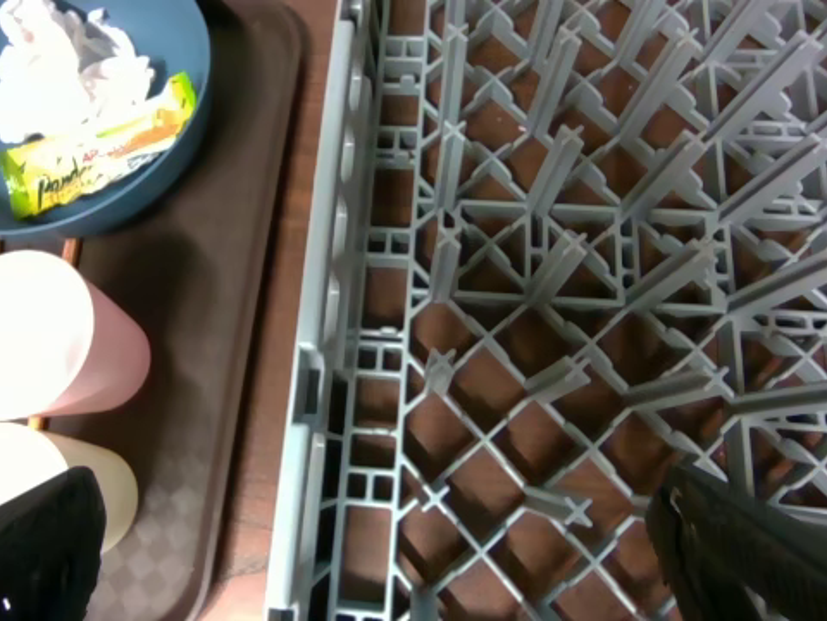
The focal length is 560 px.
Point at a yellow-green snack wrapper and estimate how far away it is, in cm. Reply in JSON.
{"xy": [64, 166], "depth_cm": 34.2}
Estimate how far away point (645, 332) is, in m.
0.307
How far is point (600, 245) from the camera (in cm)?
31.6
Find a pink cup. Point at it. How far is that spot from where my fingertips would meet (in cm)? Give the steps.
Where the fingertips would meet: at (365, 513), depth ≈ 9.5 cm
Pink cup: at (40, 351), depth ≈ 24.5 cm
Ahead = object depth − fingertip depth = 24.5 − 9.5 = 15.0 cm
Right of the fingertips ≈ -14.4 cm
Down from the fingertips ≈ -1.6 cm
Total distance = √(ahead² + right² + down²) = √(15.0² + (-14.4)² + (-1.6)²) = 20.9 cm
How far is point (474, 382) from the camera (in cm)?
31.0
